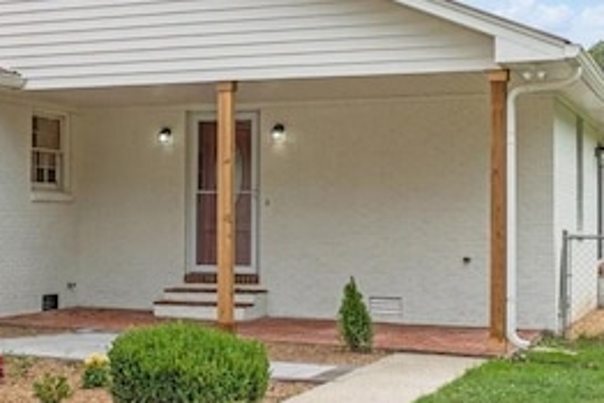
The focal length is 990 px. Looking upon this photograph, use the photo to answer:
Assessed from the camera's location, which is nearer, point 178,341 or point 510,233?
point 178,341

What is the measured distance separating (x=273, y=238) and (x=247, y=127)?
1.42 m

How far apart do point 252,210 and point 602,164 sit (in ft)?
21.8

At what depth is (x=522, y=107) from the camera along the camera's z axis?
11.0 m

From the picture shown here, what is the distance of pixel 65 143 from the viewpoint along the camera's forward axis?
12.9 meters

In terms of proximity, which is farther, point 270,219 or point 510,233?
point 270,219

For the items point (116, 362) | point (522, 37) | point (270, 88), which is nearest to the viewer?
point (116, 362)

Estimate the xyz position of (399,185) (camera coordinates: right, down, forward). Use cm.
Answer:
(113, -19, 1173)

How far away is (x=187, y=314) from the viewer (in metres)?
11.7

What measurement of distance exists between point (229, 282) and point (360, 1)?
3087 millimetres

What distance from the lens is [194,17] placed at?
10139 millimetres

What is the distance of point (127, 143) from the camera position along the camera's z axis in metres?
12.9

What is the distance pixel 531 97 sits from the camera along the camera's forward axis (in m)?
10.9

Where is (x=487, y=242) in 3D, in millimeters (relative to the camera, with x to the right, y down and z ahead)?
(2064, 465, 11367)

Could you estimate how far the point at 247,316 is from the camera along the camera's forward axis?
38.4ft

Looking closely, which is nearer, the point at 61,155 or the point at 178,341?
the point at 178,341

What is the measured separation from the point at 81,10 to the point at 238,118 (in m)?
2.64

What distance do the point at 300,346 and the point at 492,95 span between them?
9.98 feet

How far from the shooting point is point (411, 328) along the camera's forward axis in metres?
11.3

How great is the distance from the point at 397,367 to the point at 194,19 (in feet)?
13.4

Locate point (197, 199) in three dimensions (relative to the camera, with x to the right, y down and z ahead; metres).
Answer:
(-1.36, -0.03, 12.72)

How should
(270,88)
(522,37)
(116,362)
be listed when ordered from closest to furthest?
(116,362) < (522,37) < (270,88)

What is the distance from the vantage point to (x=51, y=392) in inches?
264
